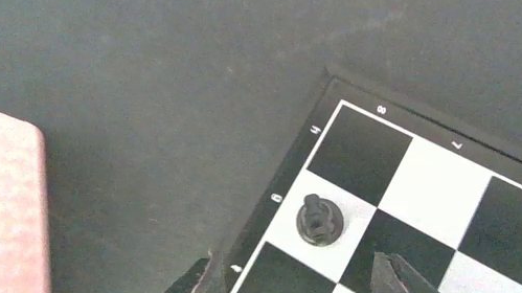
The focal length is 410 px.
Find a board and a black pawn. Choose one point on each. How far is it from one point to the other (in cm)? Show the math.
Board: pixel (519, 243), depth ≈ 14.4 cm
Black pawn: pixel (319, 222), depth ≈ 15.1 cm
Difference across the image ≈ 7.1 cm
Depth difference = 15.1 - 14.4 = 0.7 cm
Total distance = √(difference across the image² + depth difference²) = √(7.1² + 0.7²) = 7.1 cm
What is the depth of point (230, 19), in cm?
21.0
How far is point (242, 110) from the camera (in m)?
0.19
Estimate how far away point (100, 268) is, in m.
0.18
